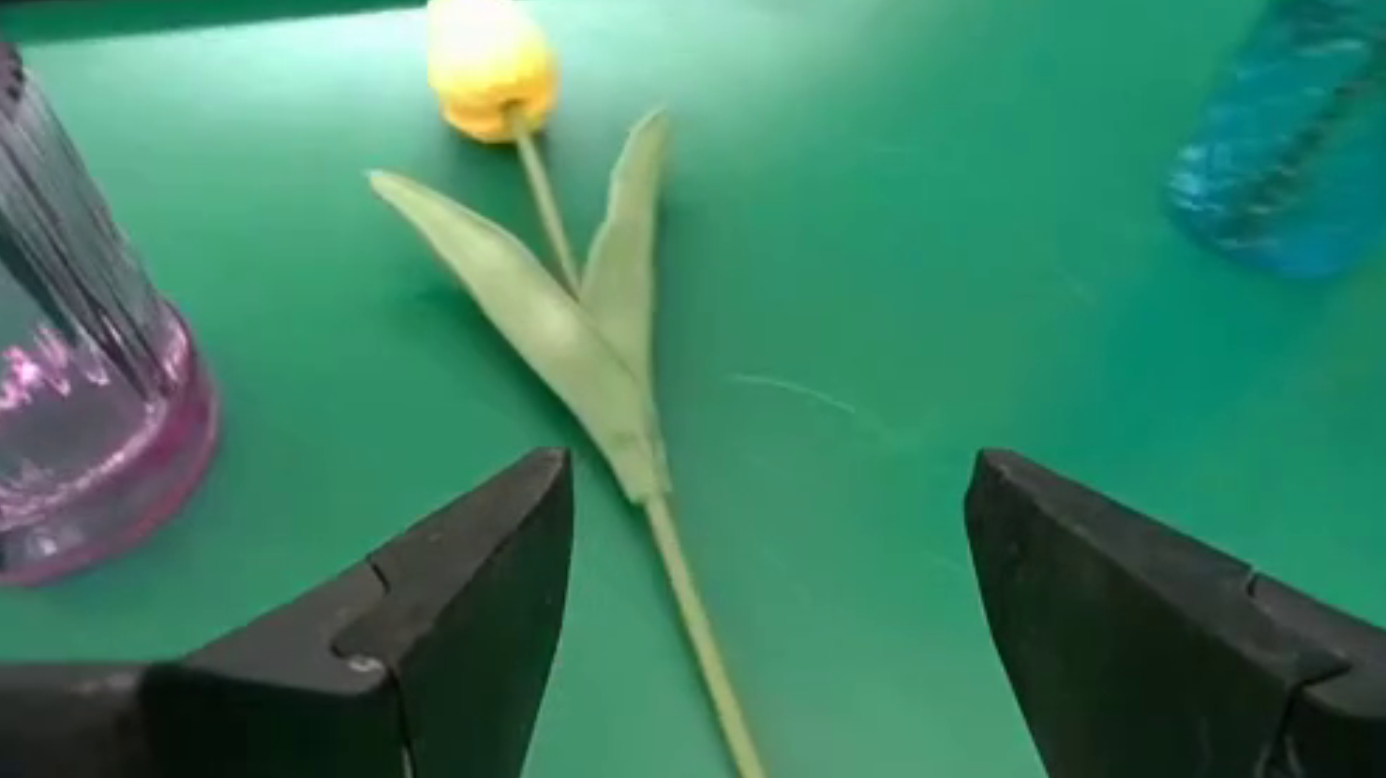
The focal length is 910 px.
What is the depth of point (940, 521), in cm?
19.4
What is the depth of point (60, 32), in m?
0.279
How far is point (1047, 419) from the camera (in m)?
0.213
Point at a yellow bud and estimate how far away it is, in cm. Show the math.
Position in the image: (493, 68)
Edge pixels: (431, 84), (544, 34)
Span in pixels = sqrt((544 - 431)^2 + (84 - 34)^2) = 124 px
Physical span ≈ 3.4 cm
Depth = focal length * physical span / span in pixels = 910 * 3.4 / 124 = 25.0 cm
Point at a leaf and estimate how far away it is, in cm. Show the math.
Position in the image: (535, 313)
Edge pixels: (509, 340), (565, 293)
Span in pixels = sqrt((565 - 509)^2 + (340 - 293)^2) = 73 px
Physical span ≈ 1.6 cm
Depth = focal length * physical span / span in pixels = 910 * 1.6 / 73 = 19.9 cm
